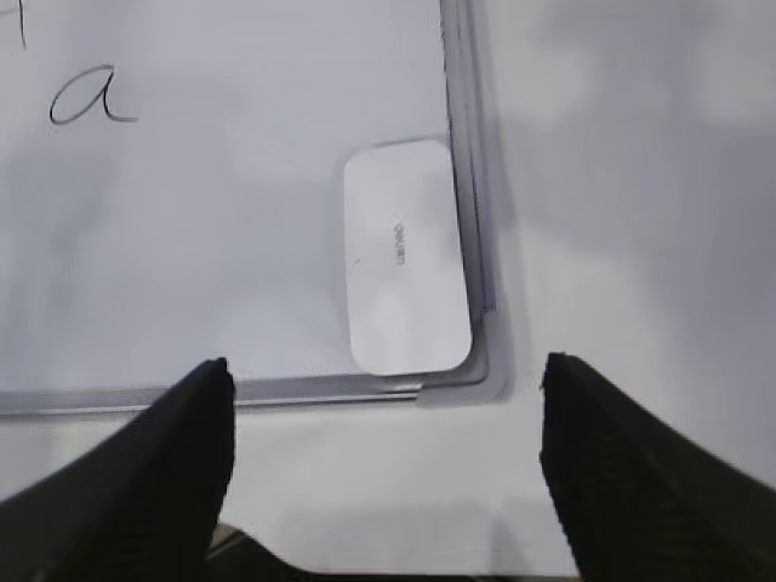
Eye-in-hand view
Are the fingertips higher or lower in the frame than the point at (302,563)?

higher

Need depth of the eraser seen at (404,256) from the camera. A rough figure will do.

31 cm

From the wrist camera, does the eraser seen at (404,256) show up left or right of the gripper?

right

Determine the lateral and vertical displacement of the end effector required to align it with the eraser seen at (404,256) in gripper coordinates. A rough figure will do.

1 cm right, 5 cm down

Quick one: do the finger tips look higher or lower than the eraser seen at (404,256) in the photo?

lower

